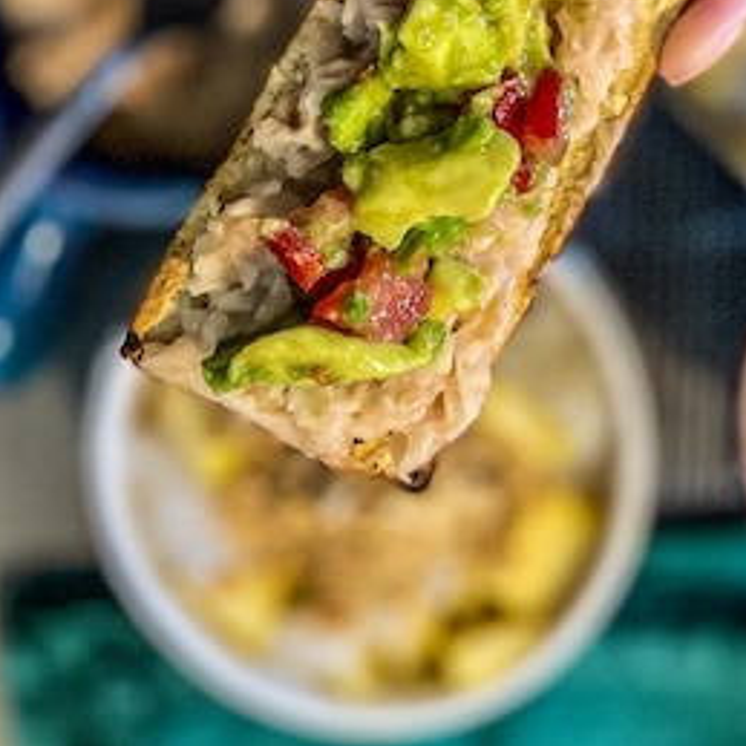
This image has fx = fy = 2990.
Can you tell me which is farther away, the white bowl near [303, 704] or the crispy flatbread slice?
The farther one is the white bowl.
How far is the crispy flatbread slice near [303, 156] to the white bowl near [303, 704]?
Around 21.8 cm, point to point.
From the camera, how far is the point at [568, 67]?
It's roughly 56.1 cm from the lens.
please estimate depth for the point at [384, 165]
Somewhere near 54.1 cm.
